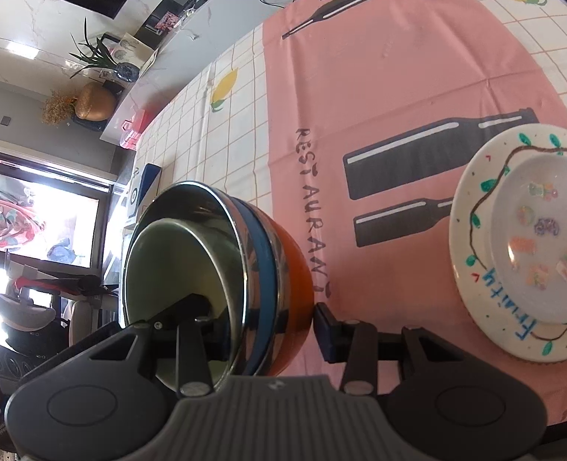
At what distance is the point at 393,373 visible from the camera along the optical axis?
5.75 inches

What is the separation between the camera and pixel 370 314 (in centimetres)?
19.1

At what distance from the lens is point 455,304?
0.502ft

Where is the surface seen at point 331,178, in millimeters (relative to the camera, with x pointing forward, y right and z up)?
(239, 42, 45)

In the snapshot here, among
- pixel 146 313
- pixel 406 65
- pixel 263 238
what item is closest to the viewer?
pixel 263 238

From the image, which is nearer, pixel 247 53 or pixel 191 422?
pixel 191 422

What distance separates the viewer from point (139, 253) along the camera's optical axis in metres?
0.156

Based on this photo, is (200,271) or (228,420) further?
(200,271)

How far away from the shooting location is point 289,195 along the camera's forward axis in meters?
0.265

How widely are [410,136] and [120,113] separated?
7.094 ft

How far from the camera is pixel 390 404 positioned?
49 mm

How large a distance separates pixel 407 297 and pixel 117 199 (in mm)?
2541

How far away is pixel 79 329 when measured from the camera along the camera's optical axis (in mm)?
866

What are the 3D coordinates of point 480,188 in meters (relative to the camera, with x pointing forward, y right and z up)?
(0.146, 0.127, 0.029)

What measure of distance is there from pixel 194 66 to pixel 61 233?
2.021 m

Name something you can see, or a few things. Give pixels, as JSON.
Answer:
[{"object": "window", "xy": [41, 219]}, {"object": "steel bowl", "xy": [245, 260]}]

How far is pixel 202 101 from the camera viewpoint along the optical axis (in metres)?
0.437
